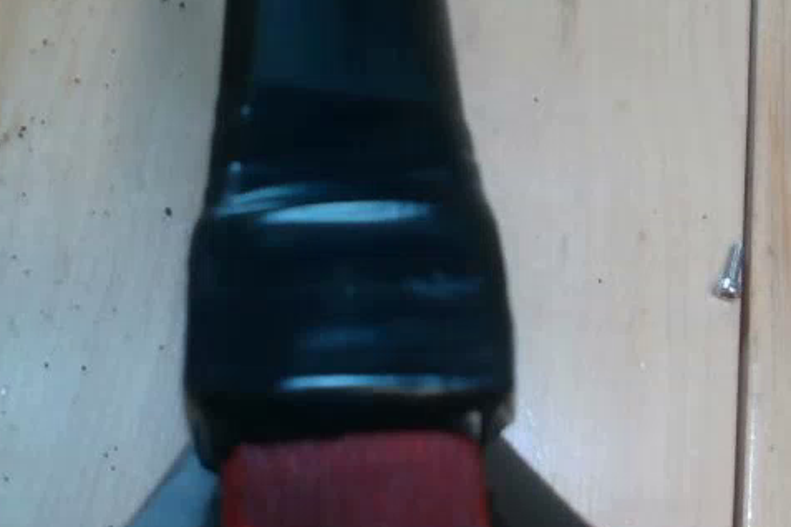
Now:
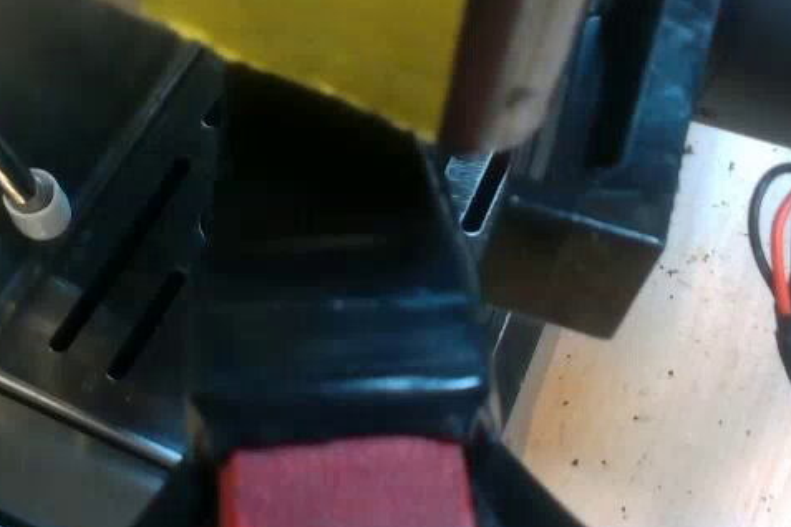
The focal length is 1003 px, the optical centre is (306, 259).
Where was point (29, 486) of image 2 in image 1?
out of view
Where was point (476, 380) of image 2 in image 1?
moved
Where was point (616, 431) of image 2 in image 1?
out of view
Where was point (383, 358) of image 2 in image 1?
moved
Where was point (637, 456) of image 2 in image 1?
out of view
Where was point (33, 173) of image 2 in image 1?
out of view
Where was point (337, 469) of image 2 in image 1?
moved
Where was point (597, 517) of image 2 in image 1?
out of view
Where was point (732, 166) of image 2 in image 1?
out of view
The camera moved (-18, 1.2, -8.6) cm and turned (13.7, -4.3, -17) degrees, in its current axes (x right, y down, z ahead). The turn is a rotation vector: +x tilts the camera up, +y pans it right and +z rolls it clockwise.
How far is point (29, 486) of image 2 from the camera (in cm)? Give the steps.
Same point in image 1: out of view, so can't triangulate
Depth by eye ≈ 23.3 cm
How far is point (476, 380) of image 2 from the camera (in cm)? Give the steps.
Same point in image 1: it moved, so can't triangulate
Depth by eye ≈ 8.7 cm
